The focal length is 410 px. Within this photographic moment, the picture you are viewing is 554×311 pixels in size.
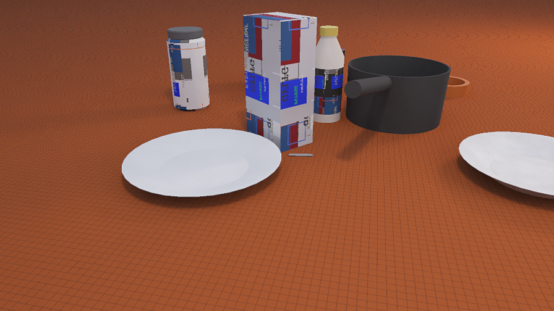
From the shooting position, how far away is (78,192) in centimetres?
50.1

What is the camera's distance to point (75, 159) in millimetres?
587

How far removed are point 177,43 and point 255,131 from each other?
224 millimetres

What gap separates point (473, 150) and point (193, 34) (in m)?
0.492

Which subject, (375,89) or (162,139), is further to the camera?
(162,139)

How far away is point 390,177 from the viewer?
53.6 cm

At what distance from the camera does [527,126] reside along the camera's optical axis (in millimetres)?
701

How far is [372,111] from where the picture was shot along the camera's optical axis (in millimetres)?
673

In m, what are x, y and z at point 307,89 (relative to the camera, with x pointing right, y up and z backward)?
(0.044, 0.096, -0.595)

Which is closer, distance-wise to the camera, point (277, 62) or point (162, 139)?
point (277, 62)

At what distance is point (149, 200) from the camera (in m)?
0.485

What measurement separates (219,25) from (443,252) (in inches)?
66.07

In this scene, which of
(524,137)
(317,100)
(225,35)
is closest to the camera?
(524,137)

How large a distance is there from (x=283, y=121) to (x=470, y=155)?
0.261 meters

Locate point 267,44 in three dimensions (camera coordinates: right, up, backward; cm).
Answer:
(-1.3, 15.3, -56.1)

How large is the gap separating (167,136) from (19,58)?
0.886 m

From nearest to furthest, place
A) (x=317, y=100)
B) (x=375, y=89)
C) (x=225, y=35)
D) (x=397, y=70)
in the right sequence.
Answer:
(x=375, y=89) < (x=317, y=100) < (x=397, y=70) < (x=225, y=35)

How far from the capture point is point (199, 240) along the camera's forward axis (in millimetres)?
414

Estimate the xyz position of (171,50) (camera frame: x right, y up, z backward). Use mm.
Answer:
(-188, 188, -730)

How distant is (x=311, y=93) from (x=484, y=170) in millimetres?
254

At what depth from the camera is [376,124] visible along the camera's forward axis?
678mm

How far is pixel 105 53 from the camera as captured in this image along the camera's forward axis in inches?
50.75

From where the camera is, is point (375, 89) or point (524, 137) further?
point (524, 137)
